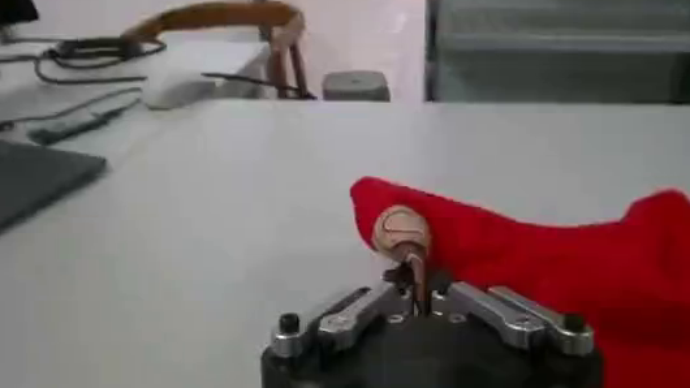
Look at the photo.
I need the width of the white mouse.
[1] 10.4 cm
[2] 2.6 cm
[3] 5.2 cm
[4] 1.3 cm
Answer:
3
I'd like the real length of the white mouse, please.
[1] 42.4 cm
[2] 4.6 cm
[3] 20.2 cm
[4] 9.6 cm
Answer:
4
